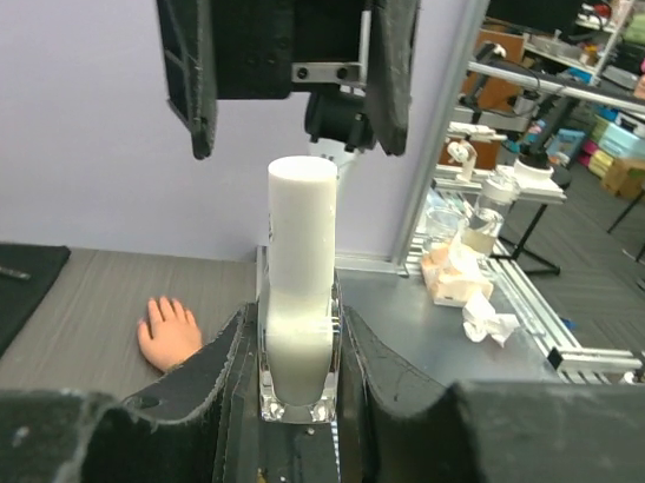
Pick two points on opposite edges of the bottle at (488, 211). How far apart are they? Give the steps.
Physical span ≈ 6.2 cm
Opposite edges: (476, 206), (504, 219)
Apparent span = √((504 − 476)² + (219 − 206)²) = 31 px
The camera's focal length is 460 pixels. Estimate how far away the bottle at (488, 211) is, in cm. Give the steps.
Depth = focal length × physical span ÷ apparent span = 460 × 6.2 ÷ 31 = 92.0 cm
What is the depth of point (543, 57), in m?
4.382
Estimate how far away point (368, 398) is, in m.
0.075
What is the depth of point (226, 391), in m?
0.080
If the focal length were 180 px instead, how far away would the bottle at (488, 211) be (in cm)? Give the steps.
Depth = focal length × physical span ÷ apparent span = 180 × 6.2 ÷ 31 = 36.0 cm
